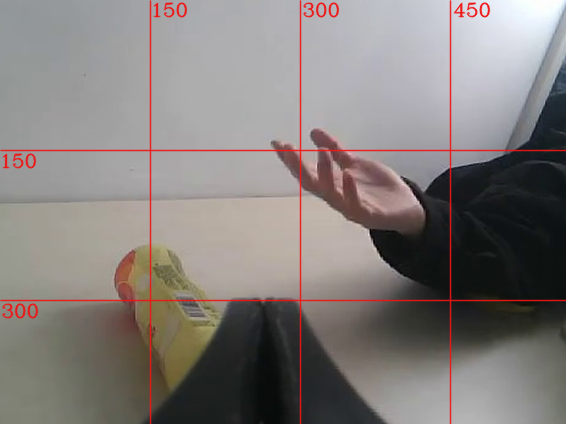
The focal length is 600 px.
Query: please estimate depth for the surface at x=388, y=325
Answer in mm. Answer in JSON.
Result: {"value_mm": 684}
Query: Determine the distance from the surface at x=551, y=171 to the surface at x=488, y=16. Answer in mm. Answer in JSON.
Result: {"value_mm": 464}
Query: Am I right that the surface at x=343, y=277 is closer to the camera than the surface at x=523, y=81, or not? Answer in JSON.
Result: {"value": true}
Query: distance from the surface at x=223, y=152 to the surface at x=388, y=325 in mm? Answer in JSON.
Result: {"value_mm": 360}
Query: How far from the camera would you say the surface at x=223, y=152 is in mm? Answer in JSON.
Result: {"value_mm": 888}
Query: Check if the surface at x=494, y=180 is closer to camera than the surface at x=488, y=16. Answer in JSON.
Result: {"value": true}
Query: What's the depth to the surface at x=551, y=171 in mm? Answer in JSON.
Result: {"value_mm": 798}
